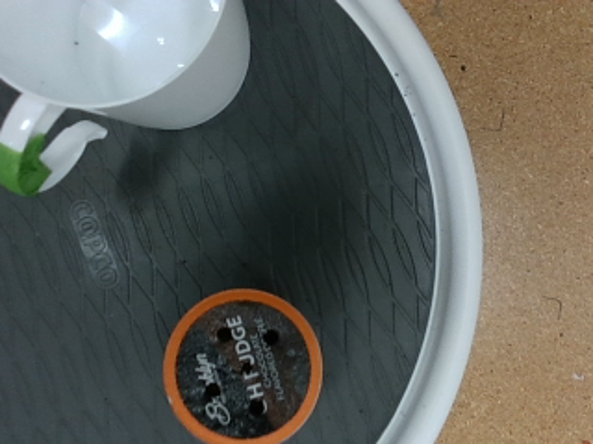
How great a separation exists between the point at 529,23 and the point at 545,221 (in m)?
0.140

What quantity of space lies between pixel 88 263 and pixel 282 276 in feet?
0.254

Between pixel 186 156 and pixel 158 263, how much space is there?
0.044 metres

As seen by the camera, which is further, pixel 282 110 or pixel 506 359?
pixel 506 359

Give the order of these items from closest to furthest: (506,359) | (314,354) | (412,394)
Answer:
(314,354), (412,394), (506,359)

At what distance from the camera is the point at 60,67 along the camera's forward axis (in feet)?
0.627

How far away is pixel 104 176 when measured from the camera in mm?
227

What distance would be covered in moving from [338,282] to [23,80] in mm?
129

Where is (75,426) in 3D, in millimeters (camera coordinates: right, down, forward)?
(-91, 81, 226)

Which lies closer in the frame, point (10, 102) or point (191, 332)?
point (191, 332)

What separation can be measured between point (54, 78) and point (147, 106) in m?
0.042

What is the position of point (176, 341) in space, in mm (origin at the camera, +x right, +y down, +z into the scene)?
(-41, 38, 181)

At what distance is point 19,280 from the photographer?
22.7 centimetres

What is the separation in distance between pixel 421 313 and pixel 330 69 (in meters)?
0.103

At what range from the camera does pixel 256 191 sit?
8.89 inches

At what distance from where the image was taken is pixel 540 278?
0.399m

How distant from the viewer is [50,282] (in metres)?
0.227

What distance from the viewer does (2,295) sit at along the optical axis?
0.745 ft

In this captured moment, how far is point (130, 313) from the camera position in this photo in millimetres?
226

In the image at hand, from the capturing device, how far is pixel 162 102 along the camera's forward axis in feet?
0.530

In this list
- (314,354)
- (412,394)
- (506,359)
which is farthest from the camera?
(506,359)

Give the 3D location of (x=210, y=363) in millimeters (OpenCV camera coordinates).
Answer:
(-31, 46, 183)

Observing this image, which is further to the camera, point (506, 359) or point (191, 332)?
point (506, 359)
